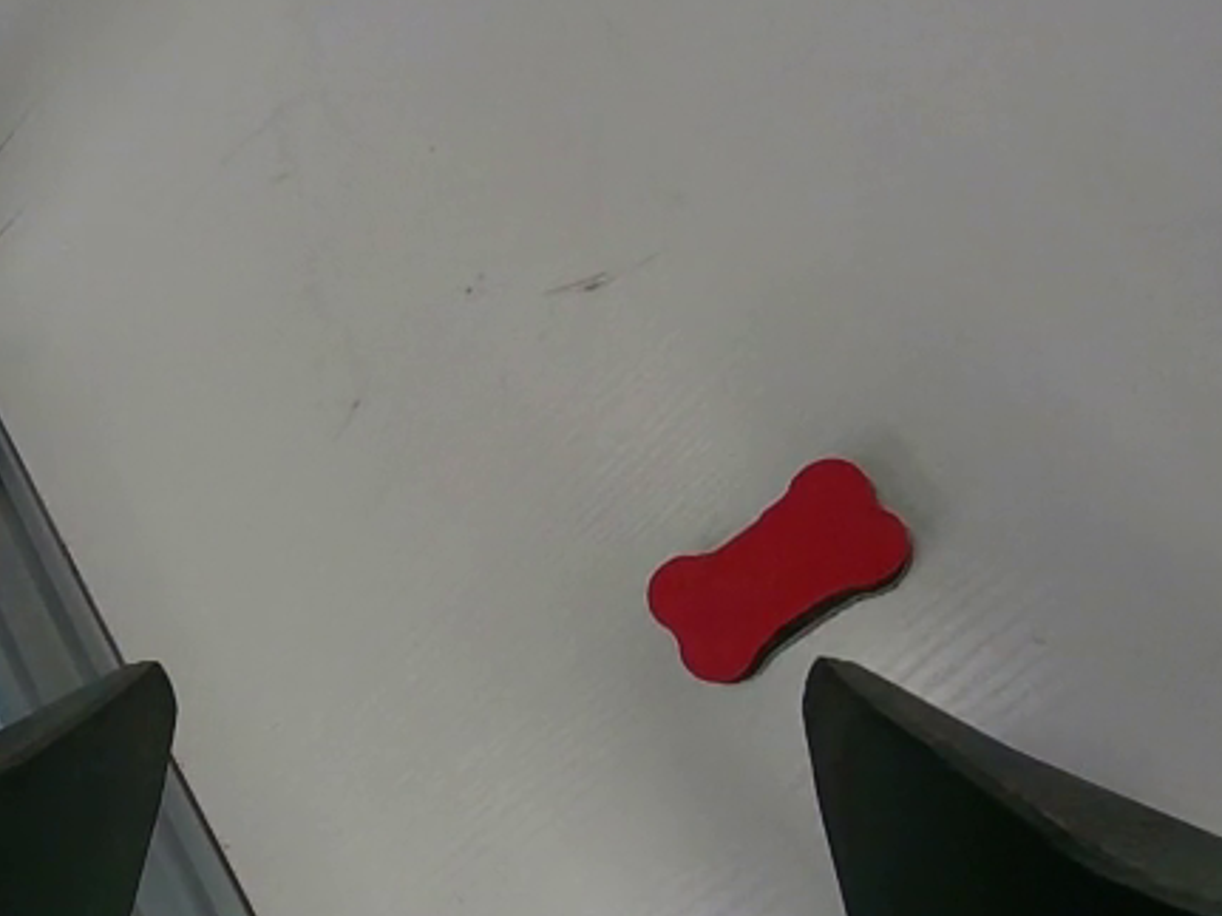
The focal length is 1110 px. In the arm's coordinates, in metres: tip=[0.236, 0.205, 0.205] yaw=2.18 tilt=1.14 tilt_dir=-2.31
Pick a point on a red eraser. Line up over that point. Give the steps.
Red eraser: pixel (826, 545)
Going straight down, the gripper lands at: (780, 745)
Gap right in the image ~ 0.019 m
Gap up in the image ~ 0.056 m
Image right, in the arm's axes = (cos(yaw), sin(yaw)) = (cos(2.18), sin(2.18)) = (-0.572, 0.820)
Image up, in the arm's axes = (-sin(yaw), cos(yaw)) = (-0.820, -0.572)
Move = gap right * image right + gap up * image up = 0.019 * (-0.572, 0.820) + 0.056 * (-0.820, -0.572) = (-0.057, -0.016) m
Goal = tip + move = (0.236, 0.205) + (-0.057, -0.016) = (0.179, 0.189) m
Distance to move = sqrt((-0.057)**2 + (-0.016)**2) = 0.059 m
Lined up to begin with (within 0.02 m)? 0.059 >= 0.02, so no
